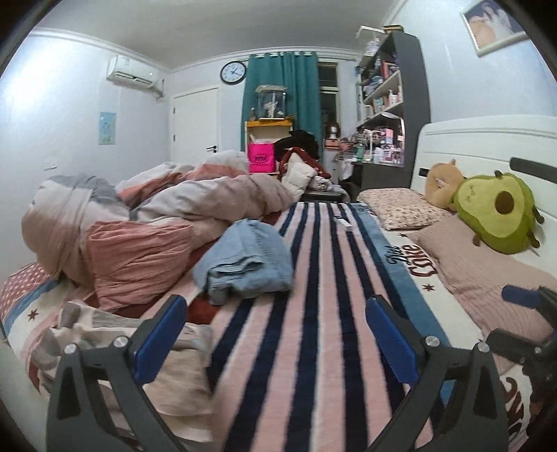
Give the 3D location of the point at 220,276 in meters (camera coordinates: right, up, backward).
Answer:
(-0.115, -0.088, -0.424)

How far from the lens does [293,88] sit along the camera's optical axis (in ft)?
8.121

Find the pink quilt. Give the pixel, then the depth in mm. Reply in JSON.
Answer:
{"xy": [139, 236], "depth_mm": 429}

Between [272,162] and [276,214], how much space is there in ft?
5.885

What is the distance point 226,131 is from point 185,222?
2754mm

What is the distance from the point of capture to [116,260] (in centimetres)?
38.4

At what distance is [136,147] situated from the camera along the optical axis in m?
2.305

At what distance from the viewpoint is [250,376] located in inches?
10.57

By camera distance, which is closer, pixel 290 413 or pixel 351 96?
pixel 290 413

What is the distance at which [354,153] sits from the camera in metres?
2.520

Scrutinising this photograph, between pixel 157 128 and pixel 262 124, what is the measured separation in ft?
5.555

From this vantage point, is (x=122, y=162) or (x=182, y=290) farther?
(x=122, y=162)

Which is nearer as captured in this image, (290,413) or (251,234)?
(290,413)

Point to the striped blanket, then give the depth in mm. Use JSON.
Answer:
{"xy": [313, 313], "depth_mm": 417}

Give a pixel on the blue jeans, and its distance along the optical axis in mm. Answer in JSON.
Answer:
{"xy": [247, 261], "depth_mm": 451}

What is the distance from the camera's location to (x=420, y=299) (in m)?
0.417

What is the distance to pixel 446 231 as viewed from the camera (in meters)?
0.584

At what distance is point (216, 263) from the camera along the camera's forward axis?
0.441 metres

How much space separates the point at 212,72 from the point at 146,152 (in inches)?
64.38

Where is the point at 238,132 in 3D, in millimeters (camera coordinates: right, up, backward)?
(-566, 1514, -2911)

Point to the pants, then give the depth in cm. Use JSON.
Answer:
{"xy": [180, 377], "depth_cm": 16.6}
